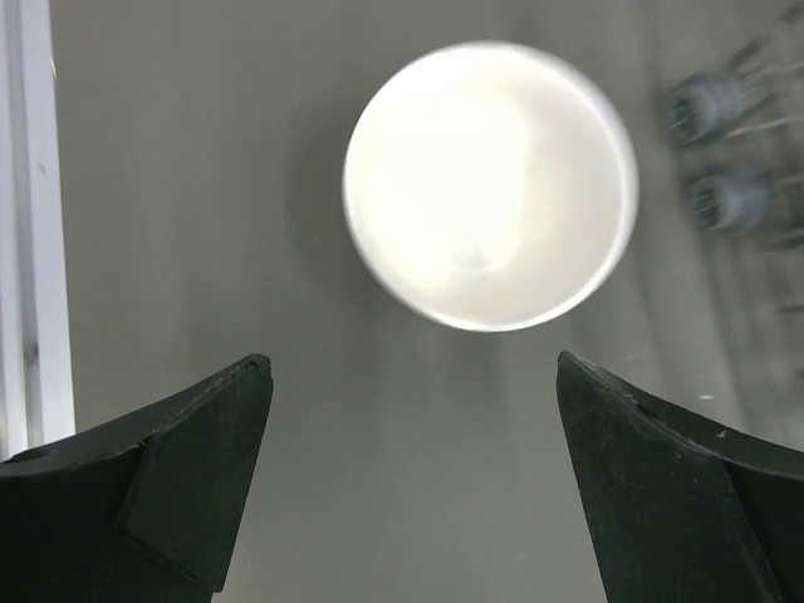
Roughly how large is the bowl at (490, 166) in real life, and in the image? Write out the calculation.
Physical size: about 11.6 cm
Edge pixels: (343, 186), (637, 186)
Apparent size = 637 - 343 = 294 px
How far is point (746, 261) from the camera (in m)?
0.26
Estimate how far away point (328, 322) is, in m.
0.25
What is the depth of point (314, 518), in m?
0.24
